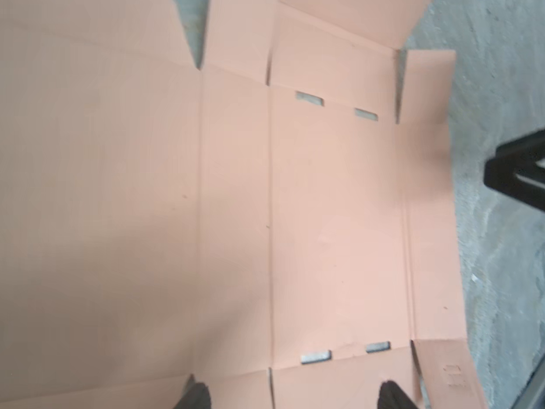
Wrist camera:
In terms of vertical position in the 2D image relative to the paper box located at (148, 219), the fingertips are further down.
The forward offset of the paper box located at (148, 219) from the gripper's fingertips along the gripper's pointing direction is 6.4 cm.
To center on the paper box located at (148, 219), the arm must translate left.
